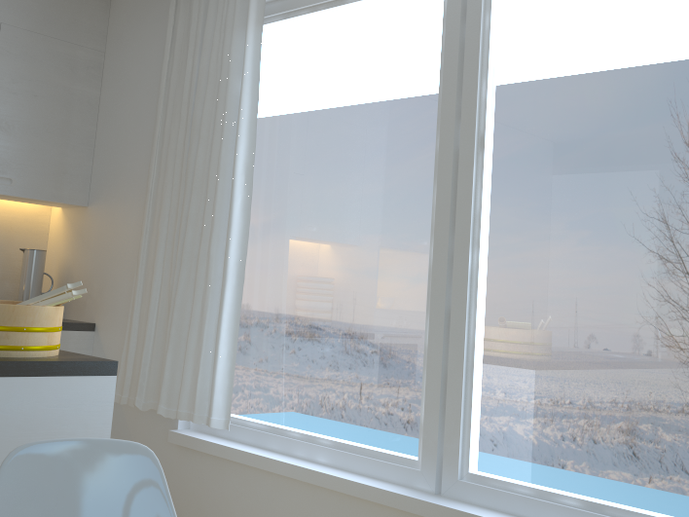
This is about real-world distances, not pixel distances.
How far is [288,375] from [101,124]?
6.18 ft

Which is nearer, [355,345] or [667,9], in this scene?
[667,9]

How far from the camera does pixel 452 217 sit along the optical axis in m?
3.04

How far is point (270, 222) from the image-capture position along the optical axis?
3702 millimetres

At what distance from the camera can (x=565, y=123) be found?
2784 mm

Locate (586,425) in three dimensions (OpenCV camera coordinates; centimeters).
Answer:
(72, 50, 267)

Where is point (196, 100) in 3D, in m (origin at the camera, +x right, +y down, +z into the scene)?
(-0.67, -0.71, 3.83)

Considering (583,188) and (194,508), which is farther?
(194,508)

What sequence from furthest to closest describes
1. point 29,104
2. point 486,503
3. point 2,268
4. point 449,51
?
point 2,268 → point 29,104 → point 449,51 → point 486,503

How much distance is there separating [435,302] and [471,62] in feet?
2.79

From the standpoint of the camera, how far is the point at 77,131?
176 inches

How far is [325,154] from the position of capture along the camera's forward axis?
3.51m

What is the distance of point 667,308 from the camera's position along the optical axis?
253 centimetres

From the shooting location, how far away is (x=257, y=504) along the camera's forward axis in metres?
3.47

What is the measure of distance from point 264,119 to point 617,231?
5.67 feet

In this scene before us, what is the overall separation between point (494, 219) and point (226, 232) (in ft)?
4.12

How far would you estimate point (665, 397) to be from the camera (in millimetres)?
2519

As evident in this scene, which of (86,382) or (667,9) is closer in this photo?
(86,382)

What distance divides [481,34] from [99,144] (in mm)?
2365

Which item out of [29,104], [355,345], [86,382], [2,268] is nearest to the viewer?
[86,382]

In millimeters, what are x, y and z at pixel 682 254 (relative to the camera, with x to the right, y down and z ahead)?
(965, -14, 2510)

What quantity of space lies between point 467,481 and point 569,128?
120 centimetres

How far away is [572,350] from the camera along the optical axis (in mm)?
2719
